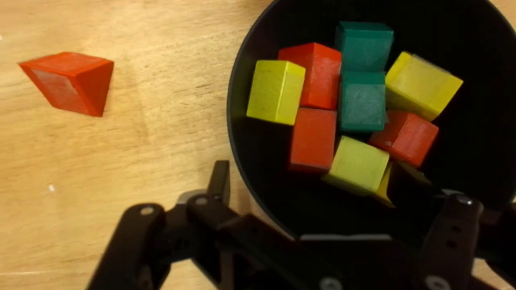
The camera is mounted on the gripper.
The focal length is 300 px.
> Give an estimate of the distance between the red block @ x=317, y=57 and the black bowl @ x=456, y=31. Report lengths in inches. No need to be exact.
Just about 4 inches.
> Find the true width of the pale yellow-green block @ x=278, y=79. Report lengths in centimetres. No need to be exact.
Roughly 3 centimetres.
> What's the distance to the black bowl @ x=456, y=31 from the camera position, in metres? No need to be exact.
Somewhere near 0.19 metres.
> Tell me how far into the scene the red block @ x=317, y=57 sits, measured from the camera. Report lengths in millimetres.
Maybe 186 millimetres.
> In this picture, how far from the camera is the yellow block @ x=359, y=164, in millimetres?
The yellow block @ x=359, y=164 sits about 193 millimetres away.
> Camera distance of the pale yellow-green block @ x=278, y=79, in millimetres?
It's about 177 millimetres away.
